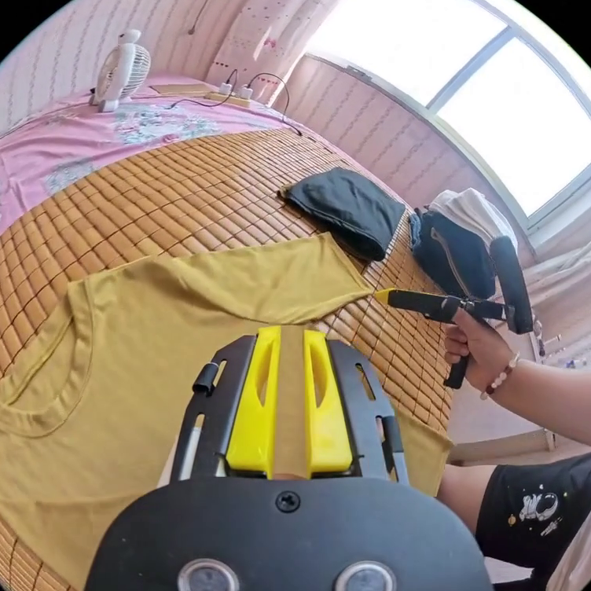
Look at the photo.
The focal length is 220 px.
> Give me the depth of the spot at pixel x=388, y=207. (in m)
0.552
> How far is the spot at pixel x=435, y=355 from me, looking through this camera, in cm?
40.4
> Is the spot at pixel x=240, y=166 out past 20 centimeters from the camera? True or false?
True
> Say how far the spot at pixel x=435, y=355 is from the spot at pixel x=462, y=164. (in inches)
50.9
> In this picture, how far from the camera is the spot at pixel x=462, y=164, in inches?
38.6
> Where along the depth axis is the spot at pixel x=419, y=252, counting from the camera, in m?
0.561
